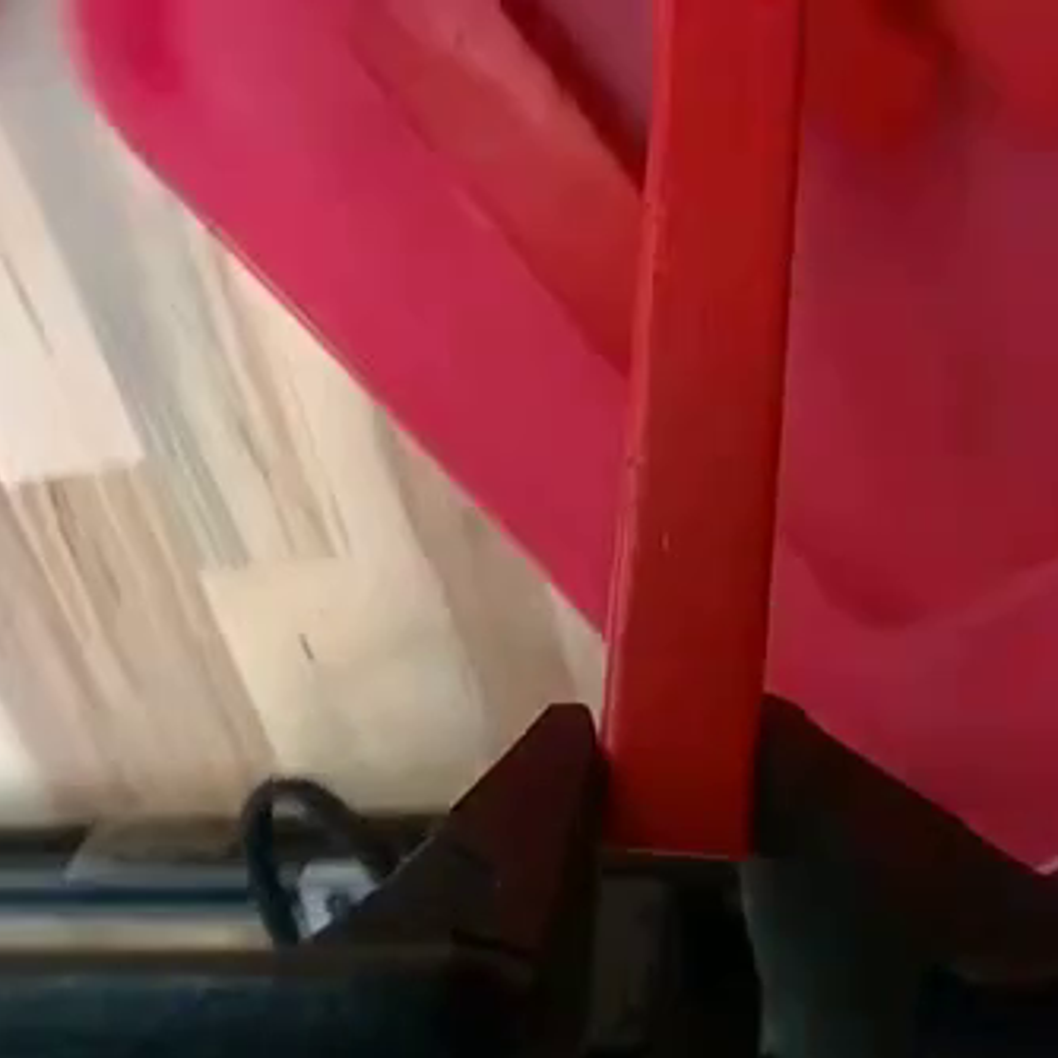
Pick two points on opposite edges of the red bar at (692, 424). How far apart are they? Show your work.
Real size ~ 1.3 cm
Opposite edges: (632, 420), (778, 430)
Size in the image = sqrt((778 - 632)**2 + (430 - 420)**2) = 146 px
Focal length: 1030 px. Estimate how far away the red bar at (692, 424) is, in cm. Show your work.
Depth = focal length * real size / size in the image = 1030 * 1.3 / 146 = 9.2 cm
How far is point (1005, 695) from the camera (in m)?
0.207
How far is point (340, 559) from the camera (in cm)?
23.7
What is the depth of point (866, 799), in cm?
8.1
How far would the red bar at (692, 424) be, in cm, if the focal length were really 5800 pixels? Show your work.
Depth = focal length * real size / size in the image = 5800 * 1.3 / 146 = 51.6 cm
